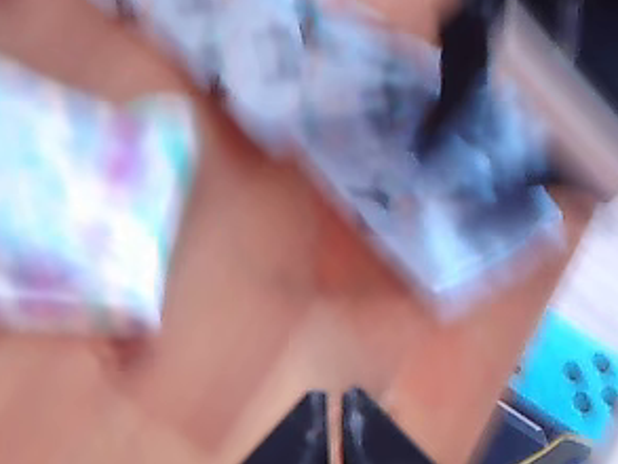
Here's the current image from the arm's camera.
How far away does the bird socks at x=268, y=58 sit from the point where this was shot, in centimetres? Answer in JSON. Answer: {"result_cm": 39.6}
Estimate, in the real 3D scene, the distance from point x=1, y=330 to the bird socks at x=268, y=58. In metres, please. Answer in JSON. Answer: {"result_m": 0.152}
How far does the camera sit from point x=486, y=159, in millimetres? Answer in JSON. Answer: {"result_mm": 400}
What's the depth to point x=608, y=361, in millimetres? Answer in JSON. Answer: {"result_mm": 392}
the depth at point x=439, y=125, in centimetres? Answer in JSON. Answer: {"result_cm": 38.8}
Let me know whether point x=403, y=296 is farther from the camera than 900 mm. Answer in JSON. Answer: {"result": false}
